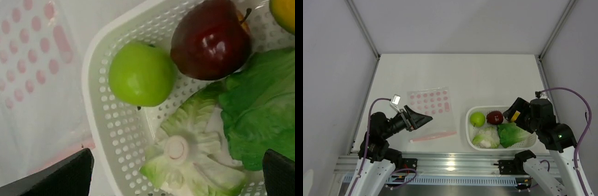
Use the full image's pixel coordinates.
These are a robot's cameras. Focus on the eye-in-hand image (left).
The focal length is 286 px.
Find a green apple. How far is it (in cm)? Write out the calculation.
Position in the image: (141, 74)
Edges: (111, 64), (172, 86)
Size in pixels = sqrt((172 - 111)^2 + (86 - 64)^2) = 65 px
True size ≈ 7.7 cm
Distance = focal length * true size / size in pixels = 286 * 7.7 / 65 = 33.9 cm
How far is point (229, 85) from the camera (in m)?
0.30
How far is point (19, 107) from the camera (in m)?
0.57
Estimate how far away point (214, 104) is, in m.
0.31
